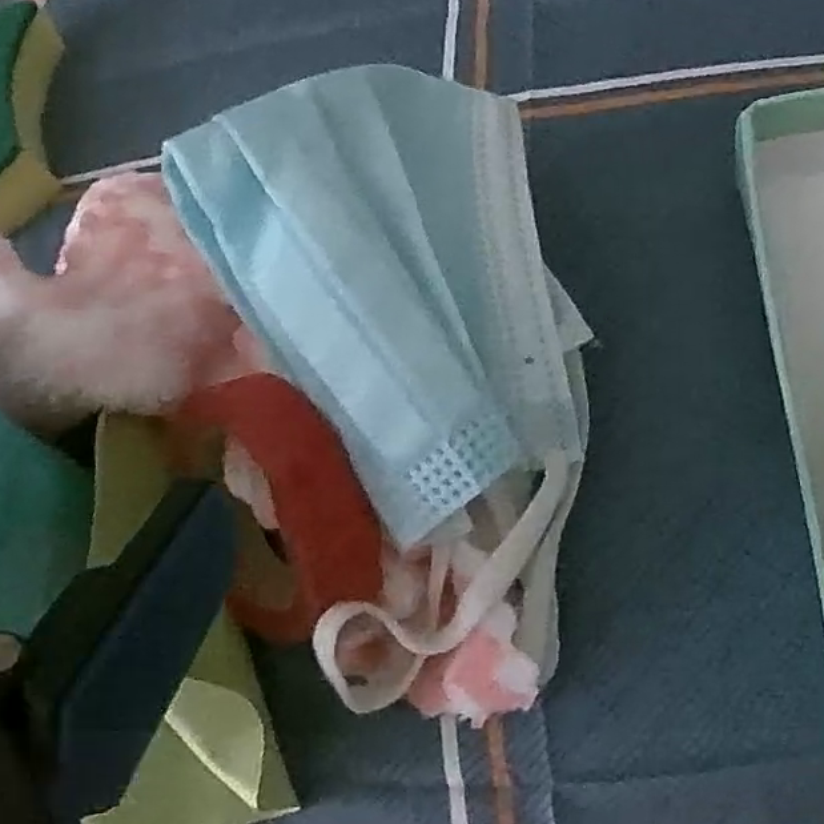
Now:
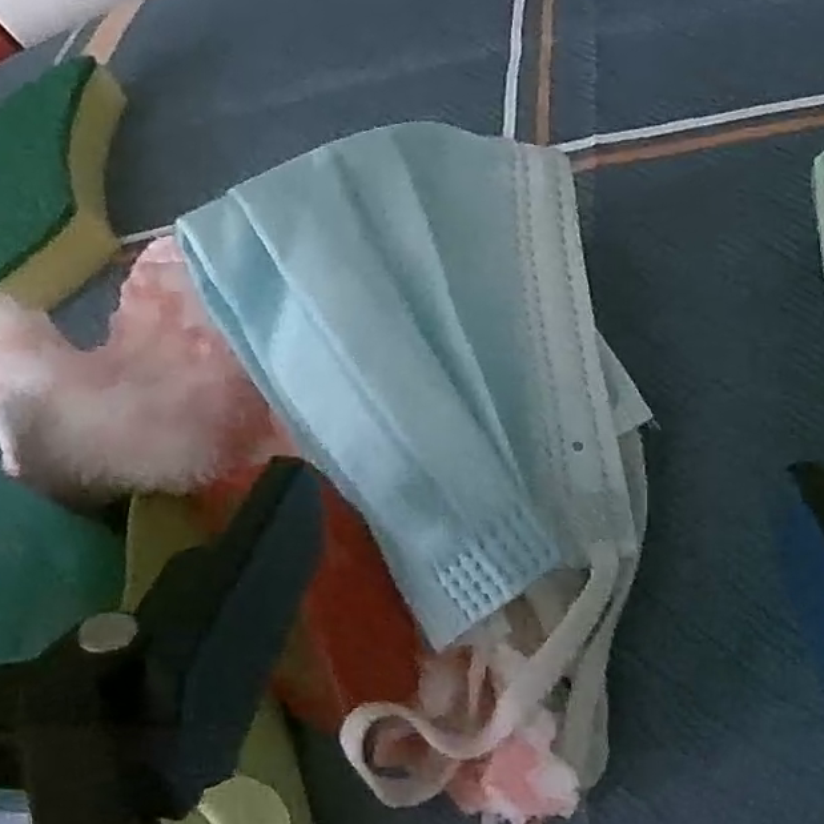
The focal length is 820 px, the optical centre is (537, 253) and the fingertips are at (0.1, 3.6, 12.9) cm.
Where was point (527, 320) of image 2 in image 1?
[484, 246]
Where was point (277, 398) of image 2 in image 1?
[254, 314]
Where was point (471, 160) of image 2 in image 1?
[437, 101]
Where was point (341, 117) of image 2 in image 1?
[294, 64]
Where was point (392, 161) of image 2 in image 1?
[365, 98]
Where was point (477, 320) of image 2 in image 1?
[444, 243]
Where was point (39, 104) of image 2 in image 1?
out of view
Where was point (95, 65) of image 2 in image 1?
[36, 10]
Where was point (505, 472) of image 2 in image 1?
[472, 380]
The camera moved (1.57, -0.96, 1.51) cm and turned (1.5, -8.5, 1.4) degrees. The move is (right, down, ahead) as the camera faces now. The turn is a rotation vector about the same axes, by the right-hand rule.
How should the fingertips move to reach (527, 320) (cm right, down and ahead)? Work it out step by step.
Match in image 1: (484, 246)
Lens distortion: small
Without the rotation = (484, 246) rotated by (-1.5, 8.5, -1.4) degrees = (606, 267)
Shift in x = 606 - 527 = 79 px
Pixels from centre = 606 - 537 = 69 px
Depth = (focal length * move right - pixels from centre * move ahead) / shift = (820 * 1.57 - 69 * 1.51) / 79 = (1287.4 - 104.19) / 79 = 1183.21 / 79 = 15.0 cm
Right of the camera = (x - centre x) * depth / focal length = (527 - 537) * 15.0 / 820 = -0.2 cm
Down from the camera = (y - centre y) * depth / focal length = (320 - 253) * 15.0 / 820 = 1.2 cm
From the fingertips = (right, down, depth) - fingertips = (-0.2, 1.2, 15.0) - (0.1, 3.6, 12.9) = (-0.3, -2.4, 2.1) cm
Between the fingers? no
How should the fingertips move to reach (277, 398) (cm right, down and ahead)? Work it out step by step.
Match in image 1: (254, 314)
Lens distortion: small
Without the rotation = (254, 314) rotated by (-1.5, 8.5, -1.4) degrees = (386, 338)
Shift in x = 386 - 277 = 109 px
Pixels from centre = 386 - 537 = -151 px
Depth = (focal length * move right - pixels from centre * move ahead) / shift = (820 * 1.57 - (-151) * 1.51) / 109 = (1287.4 - (-228.01)) / 109 = 1515.41 / 109 = 13.9 cm
Right of the camera ≈ -4.6 cm
Down from the camera ≈ 2.6 cm
From the fingertips = (right, down, depth) - fingertips = (-4.6, 2.6, 13.9) - (0.1, 3.6, 12.9) = (-4.7, -1.0, 1.0) cm
Between the fingers? maybe
